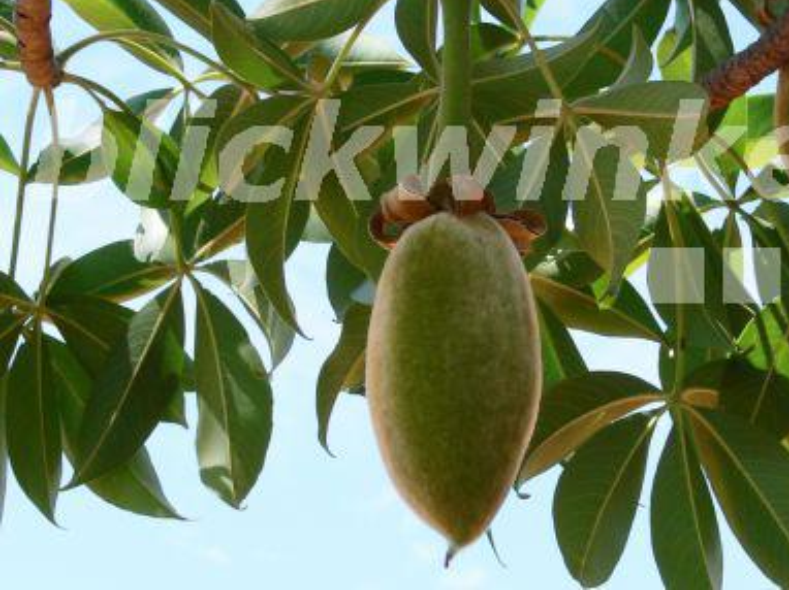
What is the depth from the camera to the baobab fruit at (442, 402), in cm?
89.5
